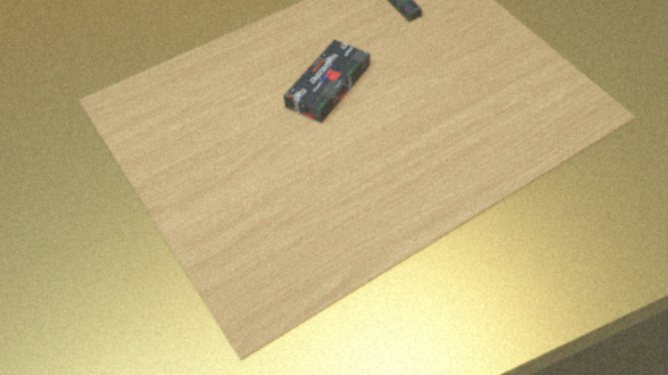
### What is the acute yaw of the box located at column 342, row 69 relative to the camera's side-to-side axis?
57 degrees.

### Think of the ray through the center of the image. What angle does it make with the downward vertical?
37 degrees.

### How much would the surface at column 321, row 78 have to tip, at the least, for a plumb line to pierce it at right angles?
0 degrees.

